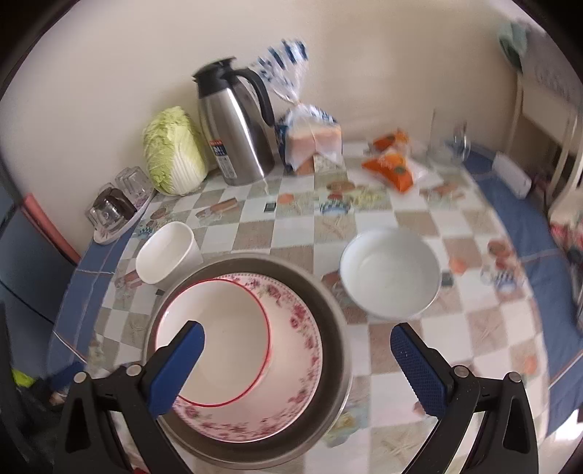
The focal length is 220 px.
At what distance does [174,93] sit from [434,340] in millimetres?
715

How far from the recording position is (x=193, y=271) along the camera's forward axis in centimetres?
25.4

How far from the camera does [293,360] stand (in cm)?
20.6

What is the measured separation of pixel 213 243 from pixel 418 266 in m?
0.318

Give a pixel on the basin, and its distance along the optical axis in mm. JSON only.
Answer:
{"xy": [328, 309], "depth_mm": 206}

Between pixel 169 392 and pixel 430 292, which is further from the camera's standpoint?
pixel 430 292

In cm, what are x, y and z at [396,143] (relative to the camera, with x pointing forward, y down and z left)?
(39.8, -24.2, -21.5)

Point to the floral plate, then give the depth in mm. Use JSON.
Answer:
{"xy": [291, 365], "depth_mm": 204}

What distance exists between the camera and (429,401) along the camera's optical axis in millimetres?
61

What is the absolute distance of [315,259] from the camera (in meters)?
0.311

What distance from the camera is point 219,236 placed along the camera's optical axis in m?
0.376

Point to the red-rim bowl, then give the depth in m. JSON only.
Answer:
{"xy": [215, 339], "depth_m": 0.224}

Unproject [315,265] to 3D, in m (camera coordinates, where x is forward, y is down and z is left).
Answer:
(0.305, 0.011, -0.027)

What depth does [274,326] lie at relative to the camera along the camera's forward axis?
23.4 cm

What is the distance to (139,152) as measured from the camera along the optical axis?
51.3cm

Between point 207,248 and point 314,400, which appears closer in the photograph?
point 314,400

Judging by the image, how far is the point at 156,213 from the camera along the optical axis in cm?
47.4

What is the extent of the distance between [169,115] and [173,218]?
23.2 centimetres

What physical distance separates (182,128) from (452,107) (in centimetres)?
64.5

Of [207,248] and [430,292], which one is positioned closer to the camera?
[430,292]
